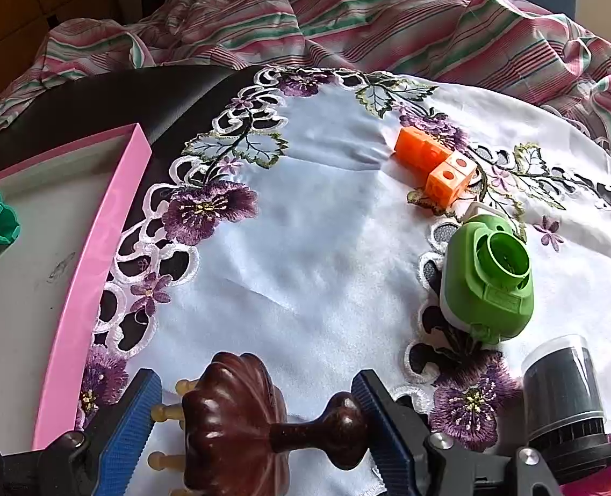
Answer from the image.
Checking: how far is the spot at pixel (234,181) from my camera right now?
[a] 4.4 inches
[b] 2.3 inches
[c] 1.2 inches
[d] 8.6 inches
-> [d]
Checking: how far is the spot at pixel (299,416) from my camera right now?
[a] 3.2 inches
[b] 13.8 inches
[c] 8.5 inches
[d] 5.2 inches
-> [d]
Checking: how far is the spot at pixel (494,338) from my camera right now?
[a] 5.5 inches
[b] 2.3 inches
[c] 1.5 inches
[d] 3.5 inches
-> [a]
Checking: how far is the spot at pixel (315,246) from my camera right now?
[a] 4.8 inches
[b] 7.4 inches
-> [b]
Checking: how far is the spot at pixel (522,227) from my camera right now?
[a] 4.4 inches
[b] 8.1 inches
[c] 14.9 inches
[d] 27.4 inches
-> [b]
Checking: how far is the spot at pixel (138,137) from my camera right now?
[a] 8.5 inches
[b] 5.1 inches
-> [a]
